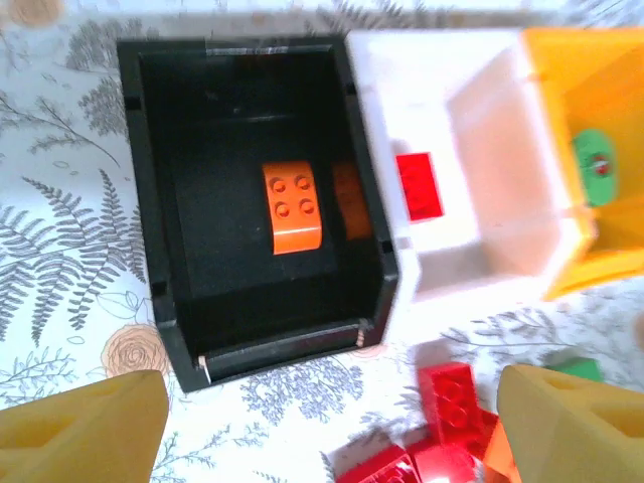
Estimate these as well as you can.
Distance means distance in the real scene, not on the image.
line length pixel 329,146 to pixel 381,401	175 mm
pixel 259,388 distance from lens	252 mm
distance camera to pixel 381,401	270 mm
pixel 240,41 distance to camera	203 mm
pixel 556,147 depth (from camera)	240 mm
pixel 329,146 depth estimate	243 mm
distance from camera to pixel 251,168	272 mm
